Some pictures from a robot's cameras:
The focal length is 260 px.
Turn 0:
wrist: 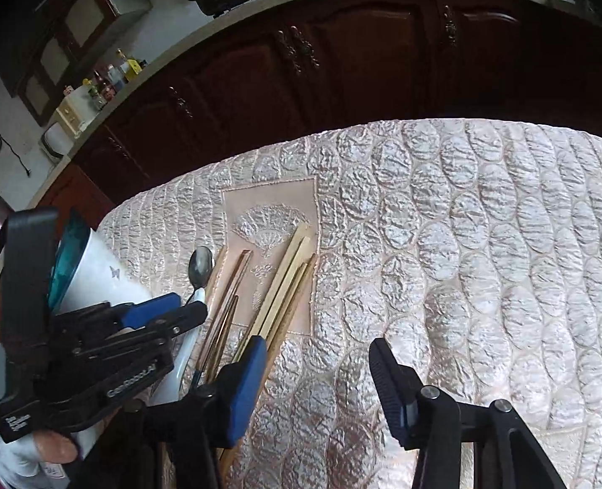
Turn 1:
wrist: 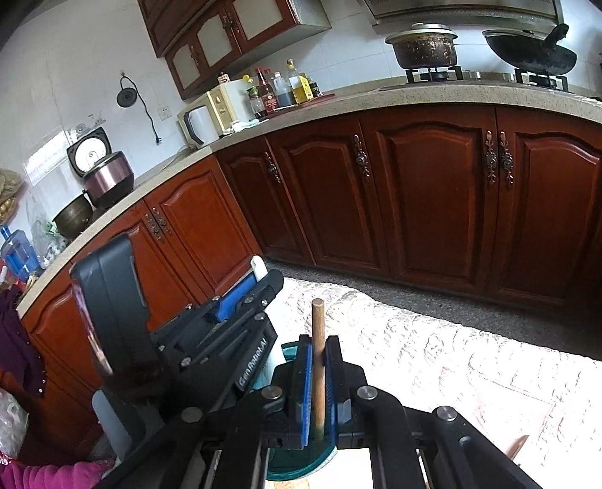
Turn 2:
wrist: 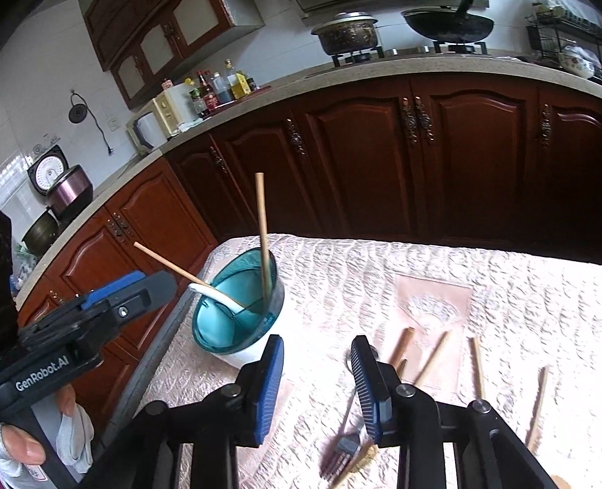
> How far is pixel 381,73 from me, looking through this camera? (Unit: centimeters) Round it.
60 cm
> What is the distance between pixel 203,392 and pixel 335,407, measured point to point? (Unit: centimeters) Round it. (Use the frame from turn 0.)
13 cm
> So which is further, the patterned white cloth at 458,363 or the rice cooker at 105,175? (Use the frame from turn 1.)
the rice cooker
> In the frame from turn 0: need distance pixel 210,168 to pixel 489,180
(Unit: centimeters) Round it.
38 cm
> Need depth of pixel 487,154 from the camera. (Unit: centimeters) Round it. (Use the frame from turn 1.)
53 cm
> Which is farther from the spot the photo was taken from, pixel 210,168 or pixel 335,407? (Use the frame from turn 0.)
pixel 210,168
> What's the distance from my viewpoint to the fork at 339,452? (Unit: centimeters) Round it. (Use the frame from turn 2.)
21 cm
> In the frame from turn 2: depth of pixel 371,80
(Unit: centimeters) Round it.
64 cm
